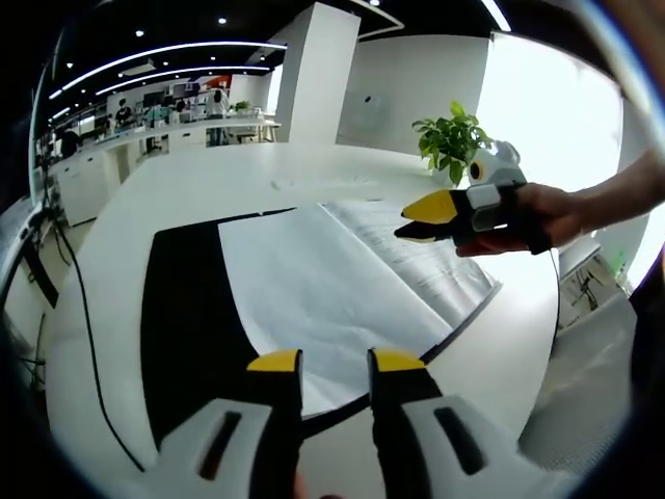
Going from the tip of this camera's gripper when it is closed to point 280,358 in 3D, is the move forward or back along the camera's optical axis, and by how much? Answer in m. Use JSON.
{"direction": "back", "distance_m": 0.019}

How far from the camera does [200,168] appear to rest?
0.522 meters

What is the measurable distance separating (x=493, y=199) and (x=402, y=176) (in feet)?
2.098

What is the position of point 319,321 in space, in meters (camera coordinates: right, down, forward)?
(-0.015, 0.068, 0.199)

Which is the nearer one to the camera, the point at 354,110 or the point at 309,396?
the point at 309,396

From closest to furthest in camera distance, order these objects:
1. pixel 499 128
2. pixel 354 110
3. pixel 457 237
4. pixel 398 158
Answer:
pixel 457 237
pixel 398 158
pixel 499 128
pixel 354 110

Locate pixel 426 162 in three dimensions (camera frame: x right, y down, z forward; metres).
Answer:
(0.597, -0.570, 1.274)

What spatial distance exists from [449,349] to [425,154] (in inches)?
34.92

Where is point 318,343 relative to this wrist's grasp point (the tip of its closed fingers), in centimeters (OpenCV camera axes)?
(-1.9, 2.4, 6.4)

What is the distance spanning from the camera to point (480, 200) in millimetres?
170

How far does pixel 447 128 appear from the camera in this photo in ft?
2.323

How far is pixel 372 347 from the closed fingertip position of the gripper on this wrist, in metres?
0.079

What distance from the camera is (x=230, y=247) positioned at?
0.266 m

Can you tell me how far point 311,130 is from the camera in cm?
261.2

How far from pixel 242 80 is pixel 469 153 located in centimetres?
701.3

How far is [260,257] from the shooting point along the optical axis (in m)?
0.261

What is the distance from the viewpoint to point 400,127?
260.1cm

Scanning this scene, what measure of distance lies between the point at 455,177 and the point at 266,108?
6404 mm

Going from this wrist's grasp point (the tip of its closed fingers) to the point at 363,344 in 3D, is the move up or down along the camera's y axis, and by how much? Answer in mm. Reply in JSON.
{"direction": "down", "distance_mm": 27}

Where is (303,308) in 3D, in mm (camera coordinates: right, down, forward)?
(-31, 58, 210)

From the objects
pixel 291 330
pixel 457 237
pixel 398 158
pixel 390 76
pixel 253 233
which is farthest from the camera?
pixel 390 76

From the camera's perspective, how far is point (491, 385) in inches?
6.03

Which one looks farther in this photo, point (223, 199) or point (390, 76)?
point (390, 76)

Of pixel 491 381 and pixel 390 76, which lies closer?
pixel 491 381

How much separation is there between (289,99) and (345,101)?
1340 millimetres

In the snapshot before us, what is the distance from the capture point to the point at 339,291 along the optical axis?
0.766 feet

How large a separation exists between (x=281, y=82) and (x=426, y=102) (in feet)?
6.544
